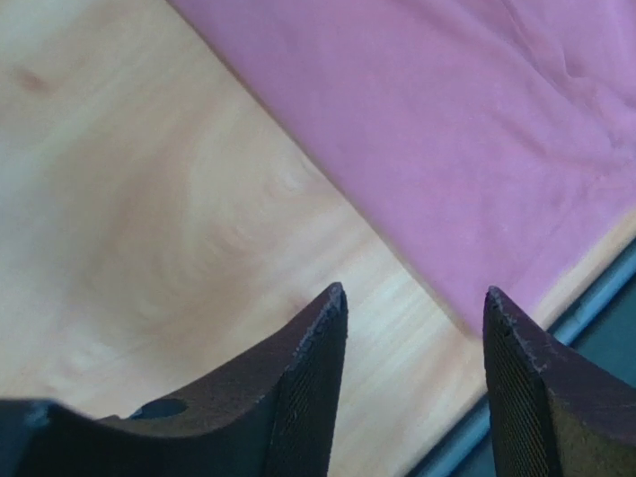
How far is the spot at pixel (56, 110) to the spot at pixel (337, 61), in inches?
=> 4in
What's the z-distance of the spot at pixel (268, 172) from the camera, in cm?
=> 26cm
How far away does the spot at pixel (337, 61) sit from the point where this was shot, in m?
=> 0.26m
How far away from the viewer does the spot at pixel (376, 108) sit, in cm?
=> 27cm
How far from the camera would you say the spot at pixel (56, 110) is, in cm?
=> 24cm
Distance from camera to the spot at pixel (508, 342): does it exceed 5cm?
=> yes
